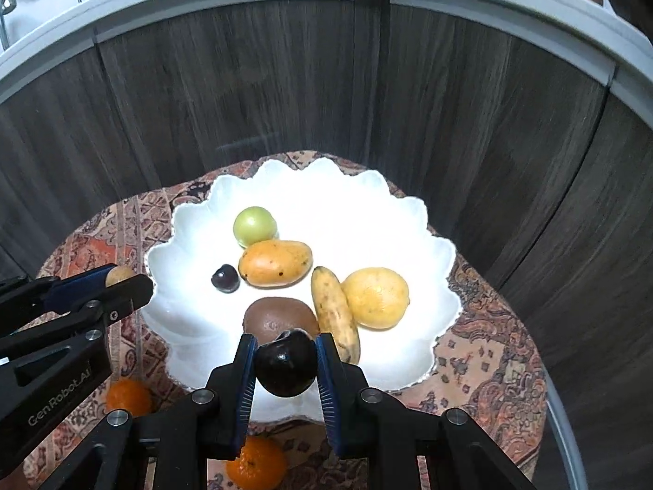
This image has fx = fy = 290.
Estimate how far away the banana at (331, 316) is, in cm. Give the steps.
True size ≈ 2.8 cm
Endpoints: (317, 322), (350, 310)
Size in pixels = √((350 - 317)² + (322 - 310)²) = 35 px
Distance = focal length × true size / size in pixels = 290 × 2.8 / 35 = 23.2 cm
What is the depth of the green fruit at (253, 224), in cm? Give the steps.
True size ≈ 4.4 cm
Endpoints: (233, 232), (273, 218)
Size in pixels = √((273 - 233)² + (232 - 218)²) = 42 px
Distance = focal length × true size / size in pixels = 290 × 4.4 / 42 = 30.4 cm
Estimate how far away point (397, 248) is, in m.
0.278
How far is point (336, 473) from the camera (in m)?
0.186
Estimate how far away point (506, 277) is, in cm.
29.6
